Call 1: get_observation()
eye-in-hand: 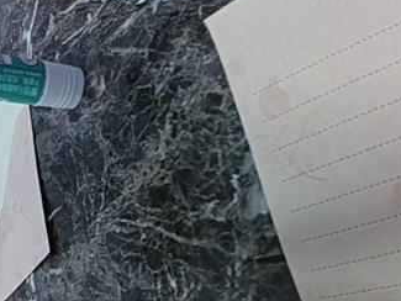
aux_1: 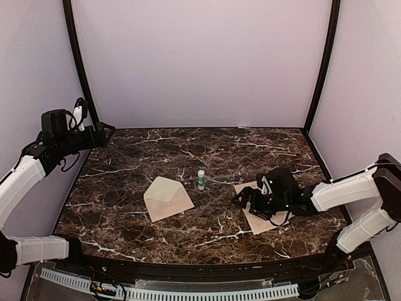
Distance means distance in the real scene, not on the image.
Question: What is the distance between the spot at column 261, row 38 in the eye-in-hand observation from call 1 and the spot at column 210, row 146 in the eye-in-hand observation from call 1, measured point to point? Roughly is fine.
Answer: They're about 40 millimeters apart.

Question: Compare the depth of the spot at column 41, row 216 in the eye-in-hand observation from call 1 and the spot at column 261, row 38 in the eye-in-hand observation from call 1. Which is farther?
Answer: It's the spot at column 41, row 216 in the eye-in-hand observation from call 1.

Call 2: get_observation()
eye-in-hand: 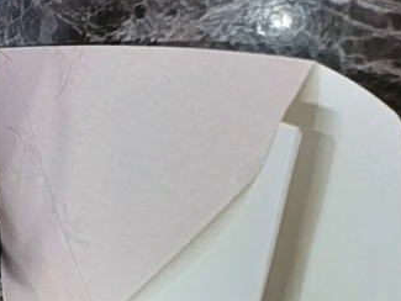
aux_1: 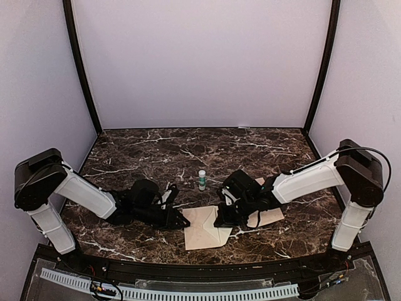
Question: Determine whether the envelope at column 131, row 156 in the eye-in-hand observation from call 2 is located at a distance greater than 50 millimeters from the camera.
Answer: Yes

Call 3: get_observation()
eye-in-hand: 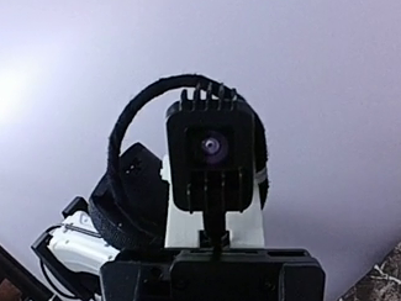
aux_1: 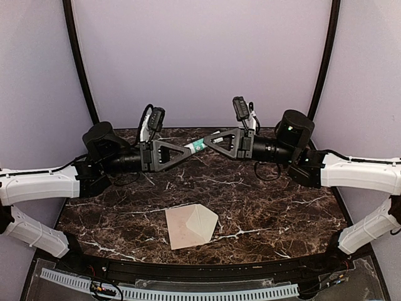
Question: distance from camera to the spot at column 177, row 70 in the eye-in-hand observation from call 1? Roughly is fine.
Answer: Close to 162 millimeters.

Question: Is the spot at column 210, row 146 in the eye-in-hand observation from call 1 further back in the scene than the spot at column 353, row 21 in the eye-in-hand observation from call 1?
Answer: Yes

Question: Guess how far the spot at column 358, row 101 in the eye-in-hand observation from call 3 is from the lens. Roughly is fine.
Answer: 667 millimeters, roughly.

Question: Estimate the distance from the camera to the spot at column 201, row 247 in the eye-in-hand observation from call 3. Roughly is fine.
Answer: 211 millimeters from the camera.

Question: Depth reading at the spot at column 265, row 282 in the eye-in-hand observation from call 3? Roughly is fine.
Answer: 184 millimeters, roughly.

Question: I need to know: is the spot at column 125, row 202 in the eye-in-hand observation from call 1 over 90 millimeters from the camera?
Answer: Yes

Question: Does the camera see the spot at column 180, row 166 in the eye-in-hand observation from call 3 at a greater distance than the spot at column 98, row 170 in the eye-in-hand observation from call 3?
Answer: No

